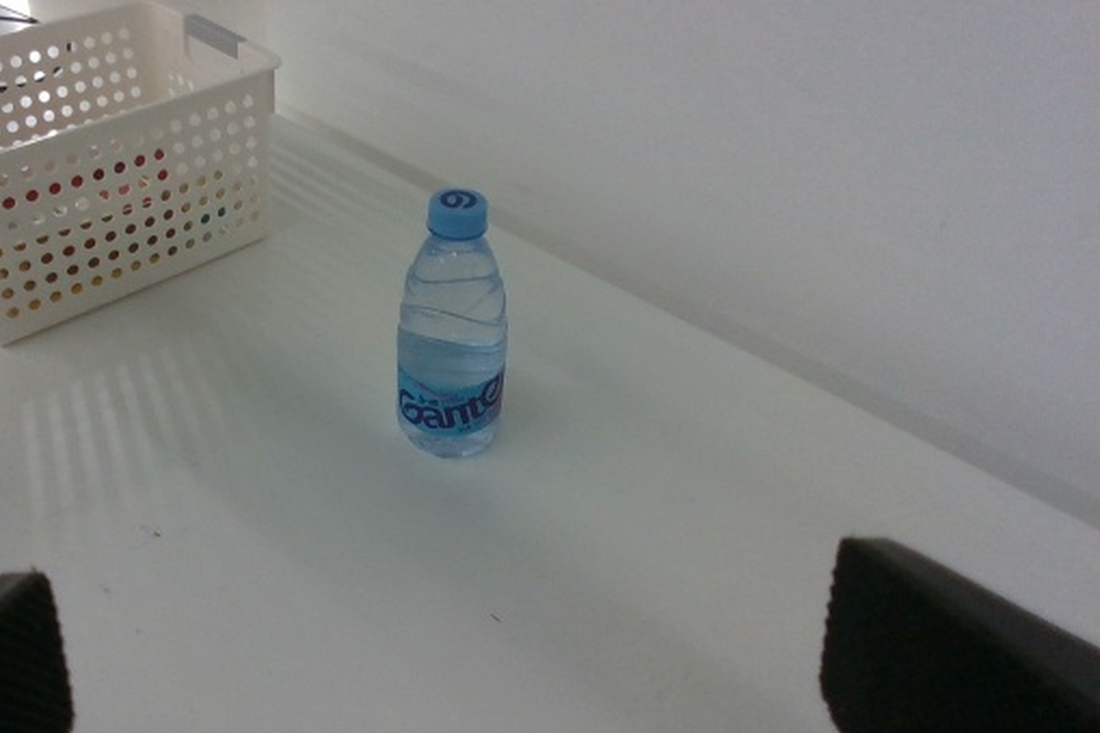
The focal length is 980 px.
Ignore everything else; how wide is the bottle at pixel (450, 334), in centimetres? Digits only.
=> 6.0
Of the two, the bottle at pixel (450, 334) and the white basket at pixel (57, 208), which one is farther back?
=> white basket
